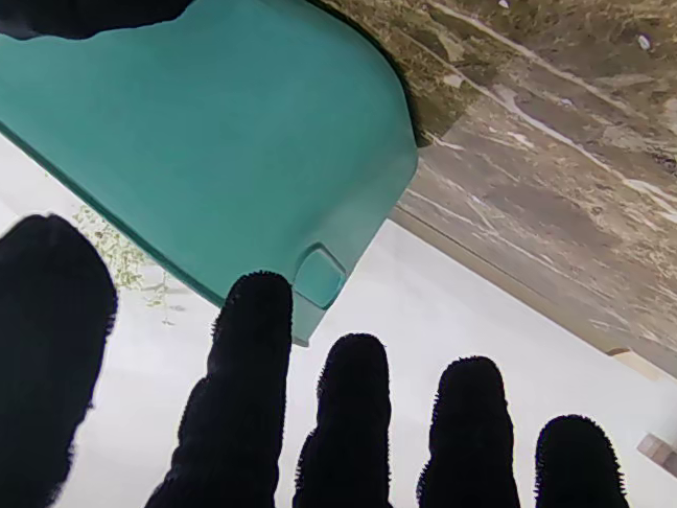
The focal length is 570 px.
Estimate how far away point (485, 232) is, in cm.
44.4
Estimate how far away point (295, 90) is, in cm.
26.4
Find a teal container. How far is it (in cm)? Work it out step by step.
Pixel: (219, 124)
Endpoints: (117, 227), (305, 1)
Apparent size = sqrt((305 - 117)**2 + (227 - 1)**2) = 294 px
Real size ~ 14.0 cm
Distance from the camera = focal length * real size / apparent size = 570 * 14.0 / 294 = 27.1 cm
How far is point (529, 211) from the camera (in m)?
0.348
